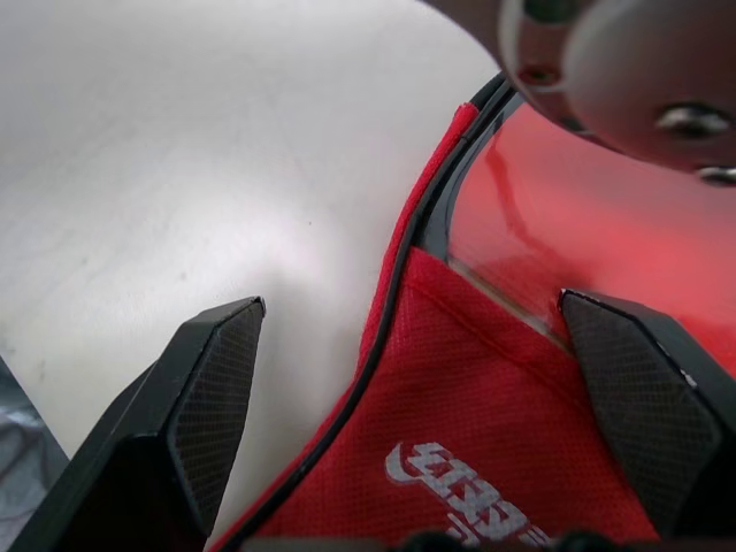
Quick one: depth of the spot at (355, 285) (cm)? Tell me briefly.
In this image, the depth of the spot at (355, 285) is roughly 11.9 cm.
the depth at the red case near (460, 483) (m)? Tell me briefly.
Looking through the camera, the red case near (460, 483) is about 0.089 m away.
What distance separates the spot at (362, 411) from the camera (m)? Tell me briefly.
Looking through the camera, the spot at (362, 411) is about 0.095 m away.
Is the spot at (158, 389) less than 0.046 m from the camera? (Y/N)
N.
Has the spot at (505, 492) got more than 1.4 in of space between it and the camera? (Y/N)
Y.
